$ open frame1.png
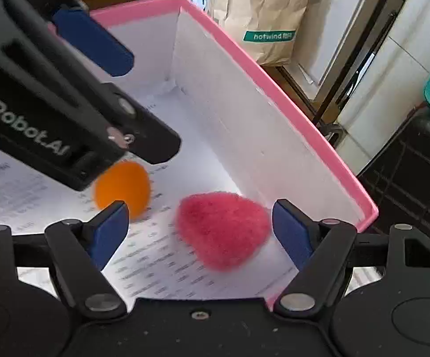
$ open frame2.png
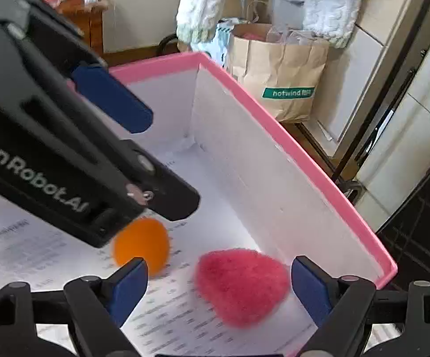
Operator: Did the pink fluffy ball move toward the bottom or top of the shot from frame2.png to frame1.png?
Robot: Top
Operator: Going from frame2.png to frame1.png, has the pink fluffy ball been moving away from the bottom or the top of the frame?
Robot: The bottom
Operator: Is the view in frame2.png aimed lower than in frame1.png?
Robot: No
